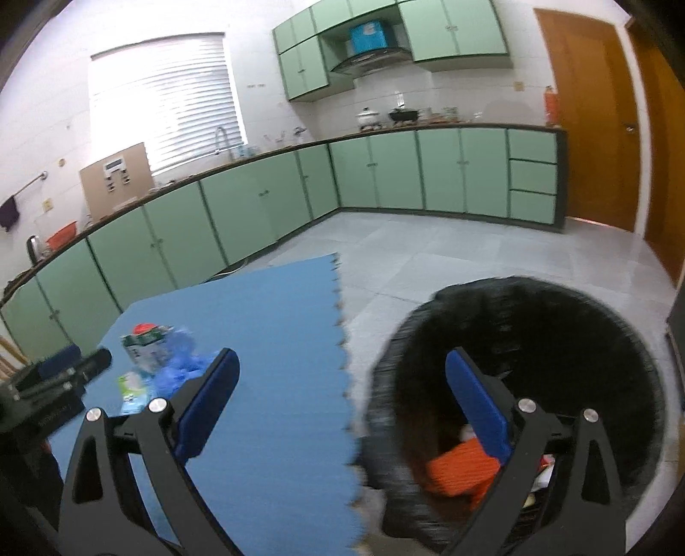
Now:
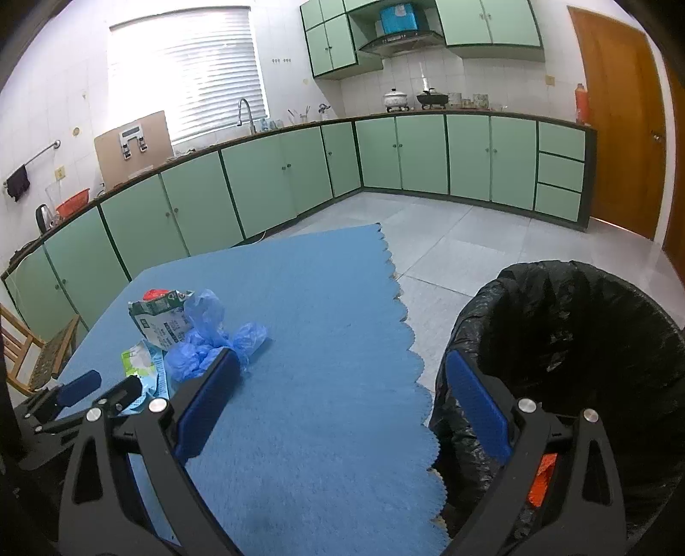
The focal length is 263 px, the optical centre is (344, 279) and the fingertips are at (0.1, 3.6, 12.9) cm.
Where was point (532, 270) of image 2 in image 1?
[464, 292]
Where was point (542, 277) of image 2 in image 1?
[475, 297]
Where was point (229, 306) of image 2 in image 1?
[200, 338]
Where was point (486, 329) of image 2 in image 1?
[410, 349]
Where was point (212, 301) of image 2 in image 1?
[185, 335]
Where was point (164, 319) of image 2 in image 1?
[152, 349]
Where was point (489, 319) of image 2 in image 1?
[414, 340]
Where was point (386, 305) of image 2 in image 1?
[328, 331]
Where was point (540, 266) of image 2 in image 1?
[475, 285]
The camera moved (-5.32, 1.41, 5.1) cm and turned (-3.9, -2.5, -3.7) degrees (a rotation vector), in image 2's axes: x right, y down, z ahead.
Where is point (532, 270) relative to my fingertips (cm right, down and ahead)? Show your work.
In image 1: (464, 292)
Lens distortion: too large to triangulate
Estimated depth ≈ 24.4 cm
Right of the camera ≈ 21.7 cm
Down from the camera ≈ -1.0 cm
From the fingertips = (right, down, depth) - fingertips = (21.7, -1.0, 24.4) - (0.1, 3.6, 12.9) = (21.6, -4.6, 11.5) cm
Between the fingers? no
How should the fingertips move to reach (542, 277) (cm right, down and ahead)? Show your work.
In image 1: (475, 297)
Lens distortion: too large to triangulate
Estimated depth ≈ 23.8 cm
Right of the camera ≈ 22.8 cm
Down from the camera ≈ -0.2 cm
From the fingertips = (right, down, depth) - fingertips = (22.8, -0.2, 23.8) - (0.1, 3.6, 12.9) = (22.7, -3.8, 10.9) cm
Between the fingers? no
